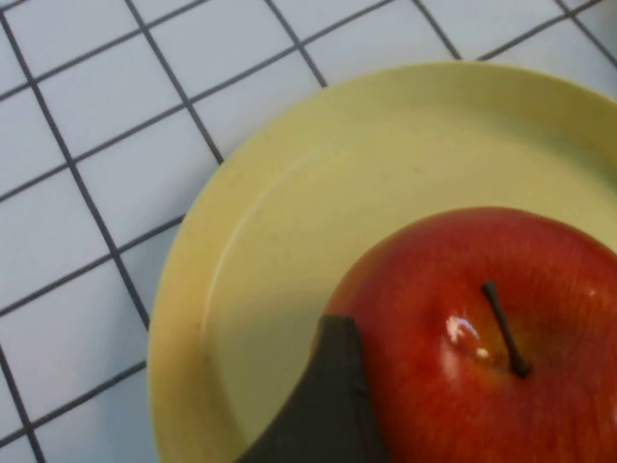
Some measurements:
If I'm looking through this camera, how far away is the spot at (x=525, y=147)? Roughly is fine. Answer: 204 mm.
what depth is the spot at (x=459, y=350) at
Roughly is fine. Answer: 98 mm.
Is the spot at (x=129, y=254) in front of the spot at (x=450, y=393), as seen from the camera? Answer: No.
